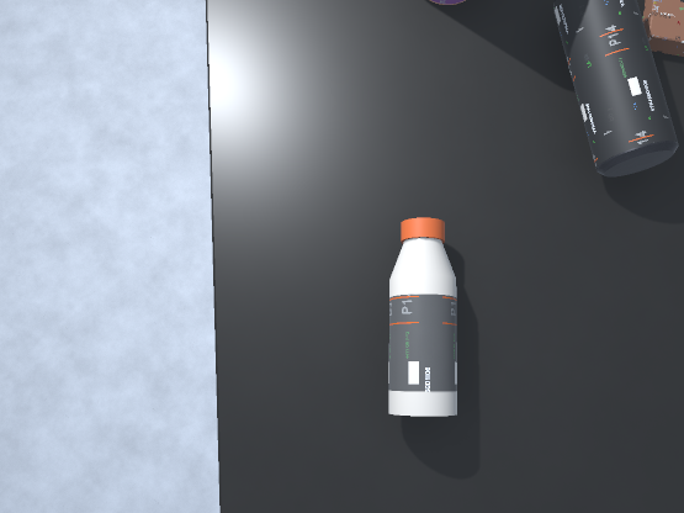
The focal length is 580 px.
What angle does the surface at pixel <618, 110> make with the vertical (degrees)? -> 56°
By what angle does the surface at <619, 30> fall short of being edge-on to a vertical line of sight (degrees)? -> 86°
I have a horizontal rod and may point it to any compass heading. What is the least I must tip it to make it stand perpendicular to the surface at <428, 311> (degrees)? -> 86°
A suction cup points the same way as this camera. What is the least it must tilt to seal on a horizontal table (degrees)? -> 12°
